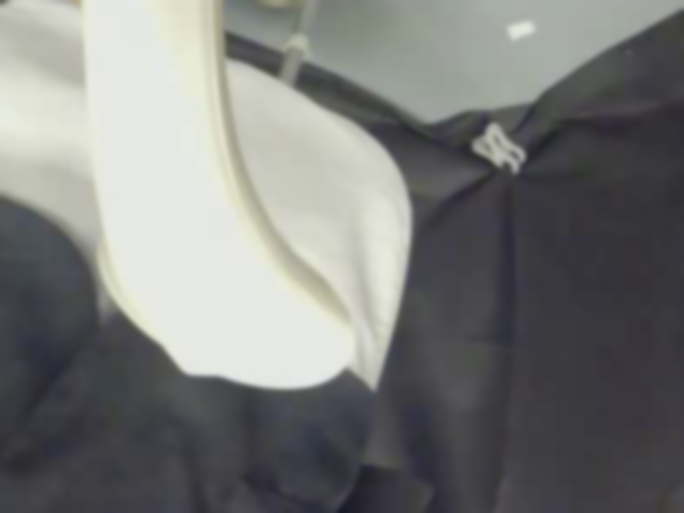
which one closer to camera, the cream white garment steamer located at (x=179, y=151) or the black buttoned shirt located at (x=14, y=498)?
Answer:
cream white garment steamer
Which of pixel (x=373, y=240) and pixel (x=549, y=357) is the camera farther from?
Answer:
pixel (x=549, y=357)
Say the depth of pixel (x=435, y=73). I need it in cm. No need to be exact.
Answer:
130
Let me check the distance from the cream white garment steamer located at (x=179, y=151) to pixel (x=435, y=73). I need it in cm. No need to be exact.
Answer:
131
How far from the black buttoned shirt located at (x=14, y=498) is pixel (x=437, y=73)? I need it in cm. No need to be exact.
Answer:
132
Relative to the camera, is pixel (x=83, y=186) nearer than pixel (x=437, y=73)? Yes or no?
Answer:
Yes
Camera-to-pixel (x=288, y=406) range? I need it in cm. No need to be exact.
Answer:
28
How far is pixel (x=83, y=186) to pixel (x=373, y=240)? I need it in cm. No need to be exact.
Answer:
17
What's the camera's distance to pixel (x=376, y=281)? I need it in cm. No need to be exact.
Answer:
33
